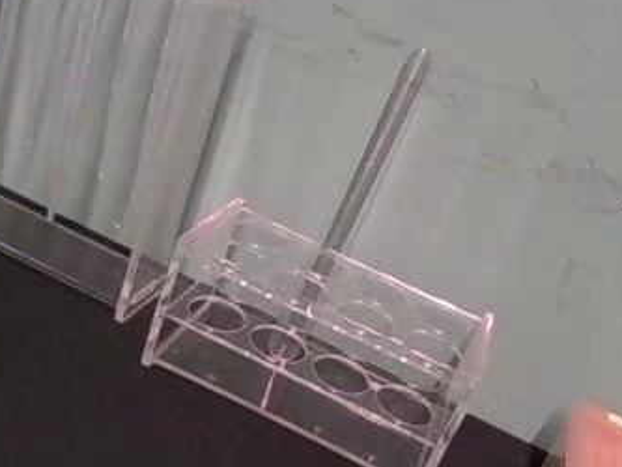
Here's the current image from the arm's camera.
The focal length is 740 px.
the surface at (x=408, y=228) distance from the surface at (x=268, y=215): 82mm
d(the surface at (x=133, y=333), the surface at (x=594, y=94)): 261mm
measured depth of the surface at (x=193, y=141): 379mm
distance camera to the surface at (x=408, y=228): 405mm
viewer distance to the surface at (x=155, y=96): 424mm
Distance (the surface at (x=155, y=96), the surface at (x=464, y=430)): 256mm
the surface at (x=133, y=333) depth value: 386mm
